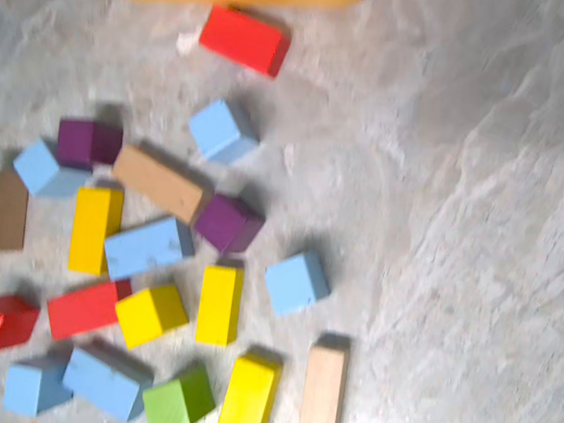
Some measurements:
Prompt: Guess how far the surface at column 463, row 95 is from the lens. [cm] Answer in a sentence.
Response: The distance from the camera to the surface at column 463, row 95 is 27.9 cm.

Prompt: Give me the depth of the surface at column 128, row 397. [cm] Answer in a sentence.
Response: The estimated depth of the surface at column 128, row 397 from the camera is 33.9 cm.

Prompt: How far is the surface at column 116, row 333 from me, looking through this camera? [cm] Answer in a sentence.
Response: In camera coordinates, the surface at column 116, row 333 has a depth of 36.5 cm.

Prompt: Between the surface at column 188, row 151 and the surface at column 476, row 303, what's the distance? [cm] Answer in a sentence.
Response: The distance from the surface at column 188, row 151 to the surface at column 476, row 303 is 24.0 cm.

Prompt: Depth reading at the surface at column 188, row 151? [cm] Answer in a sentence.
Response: The surface at column 188, row 151 has a depth from the camera of 35.5 cm.

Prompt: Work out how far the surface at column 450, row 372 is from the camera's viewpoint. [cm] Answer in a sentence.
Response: In this image, the depth of the surface at column 450, row 372 is roughly 26.9 cm.

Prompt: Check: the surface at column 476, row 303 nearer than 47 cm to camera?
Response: yes

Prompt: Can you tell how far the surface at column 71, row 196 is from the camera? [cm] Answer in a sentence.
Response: The camera is separated from the surface at column 71, row 196 by 39.0 cm.

